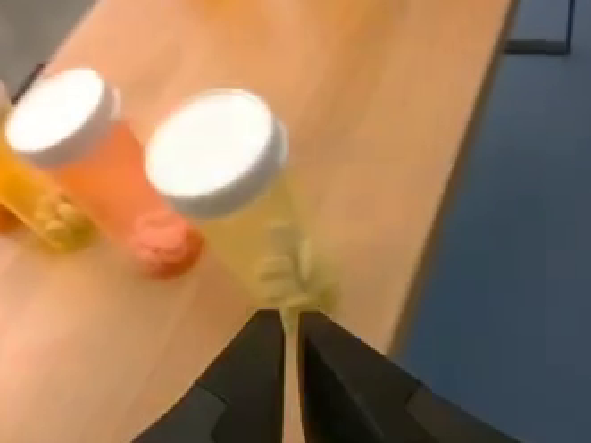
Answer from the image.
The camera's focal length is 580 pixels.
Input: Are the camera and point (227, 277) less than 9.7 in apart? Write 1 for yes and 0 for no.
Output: 1
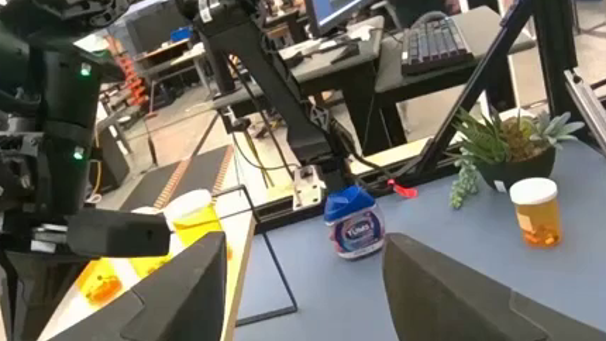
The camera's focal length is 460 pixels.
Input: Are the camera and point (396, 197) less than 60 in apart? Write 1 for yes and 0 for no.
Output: 1
